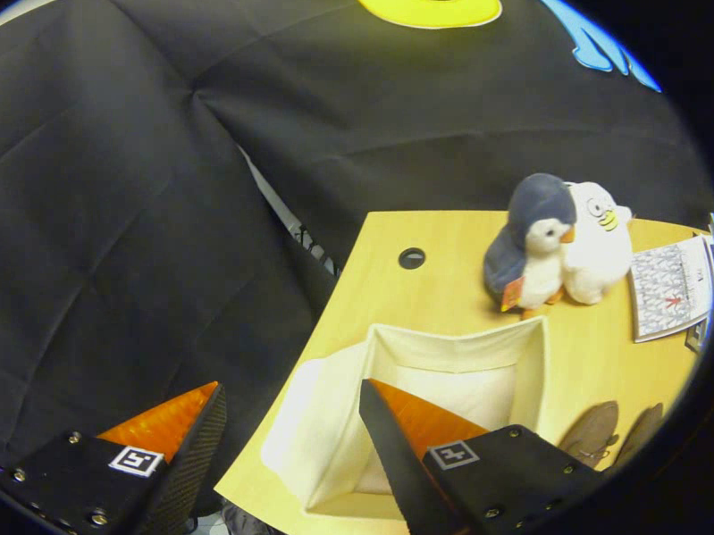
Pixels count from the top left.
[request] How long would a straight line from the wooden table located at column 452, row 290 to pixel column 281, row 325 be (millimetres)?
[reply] 659
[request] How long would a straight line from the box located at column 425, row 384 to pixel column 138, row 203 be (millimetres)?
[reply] 712
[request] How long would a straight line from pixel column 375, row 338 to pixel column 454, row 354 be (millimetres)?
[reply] 107
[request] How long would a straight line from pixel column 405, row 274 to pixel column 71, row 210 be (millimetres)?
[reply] 719
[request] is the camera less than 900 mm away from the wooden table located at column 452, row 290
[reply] yes
